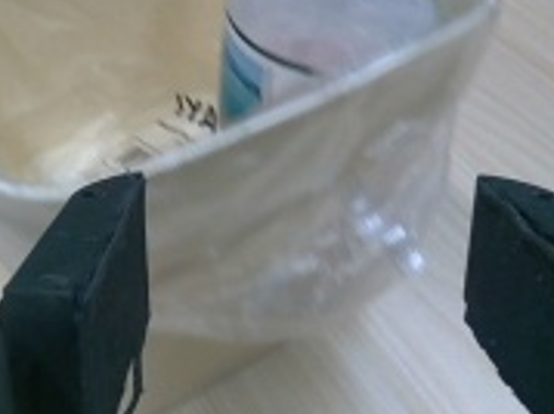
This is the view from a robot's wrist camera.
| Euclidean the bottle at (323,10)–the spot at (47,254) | 12.0 cm |
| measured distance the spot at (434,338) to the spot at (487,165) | 10.8 cm |
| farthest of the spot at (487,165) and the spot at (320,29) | the spot at (487,165) |
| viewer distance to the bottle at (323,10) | 17.5 cm |
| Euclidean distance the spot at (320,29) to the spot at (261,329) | 8.4 cm |
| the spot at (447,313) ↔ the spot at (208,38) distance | 16.9 cm |
